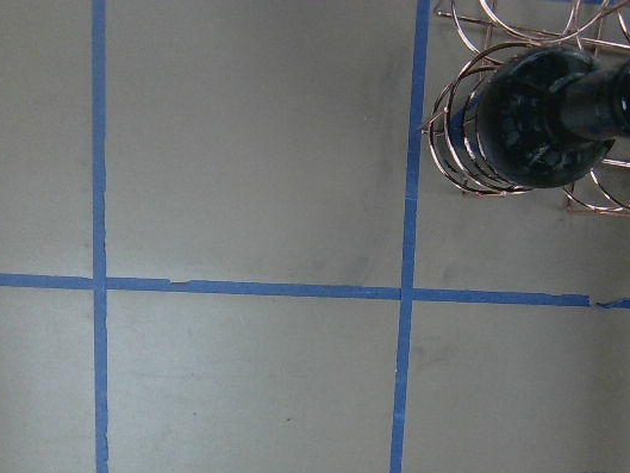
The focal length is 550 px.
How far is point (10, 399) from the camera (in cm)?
44.2
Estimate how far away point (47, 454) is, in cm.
45.0
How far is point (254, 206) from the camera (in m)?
0.432
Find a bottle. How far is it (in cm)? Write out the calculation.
Position in the image: (550, 110)
Endpoints: (547, 48), (605, 153)
Size in pixels = sqrt((605 - 547)^2 + (153 - 48)^2) = 120 px
Actual size ≈ 5.9 cm
Depth = focal length * actual size / size in pixels = 550 * 5.9 / 120 = 27.0 cm
